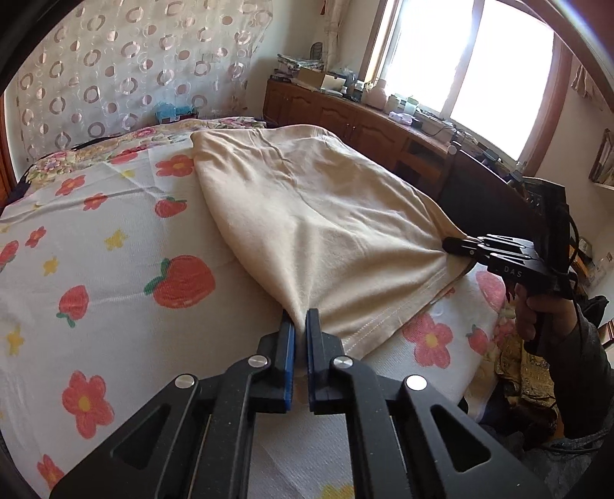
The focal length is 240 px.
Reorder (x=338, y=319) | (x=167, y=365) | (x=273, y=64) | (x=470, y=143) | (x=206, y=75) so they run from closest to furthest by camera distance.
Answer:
(x=167, y=365), (x=338, y=319), (x=470, y=143), (x=206, y=75), (x=273, y=64)

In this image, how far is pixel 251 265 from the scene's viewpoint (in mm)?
152

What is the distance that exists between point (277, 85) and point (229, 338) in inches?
86.20

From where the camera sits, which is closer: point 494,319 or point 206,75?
point 494,319

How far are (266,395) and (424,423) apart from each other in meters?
0.048

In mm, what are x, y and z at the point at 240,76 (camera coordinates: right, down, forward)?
(-512, -1553, 1531)

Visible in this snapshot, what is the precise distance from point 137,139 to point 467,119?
1.965 metres

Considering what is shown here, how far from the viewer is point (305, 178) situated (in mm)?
248

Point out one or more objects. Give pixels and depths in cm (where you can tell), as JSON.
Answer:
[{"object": "flowered bed sheet", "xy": [96, 246], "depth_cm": 15.3}, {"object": "cream T-shirt", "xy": [307, 215], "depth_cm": 20.1}, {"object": "patterned curtain", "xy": [127, 69]}]

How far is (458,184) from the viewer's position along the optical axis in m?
0.610

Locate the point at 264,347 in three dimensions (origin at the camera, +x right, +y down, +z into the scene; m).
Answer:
(-0.014, 0.035, 0.088)

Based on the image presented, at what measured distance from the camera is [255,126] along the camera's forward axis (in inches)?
46.44

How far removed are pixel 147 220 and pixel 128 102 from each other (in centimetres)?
187.9

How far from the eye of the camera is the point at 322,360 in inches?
3.11

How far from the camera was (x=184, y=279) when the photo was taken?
15.7cm

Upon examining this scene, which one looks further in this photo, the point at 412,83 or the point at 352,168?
the point at 412,83

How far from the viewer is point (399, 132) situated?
110.9 centimetres

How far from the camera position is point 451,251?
225mm
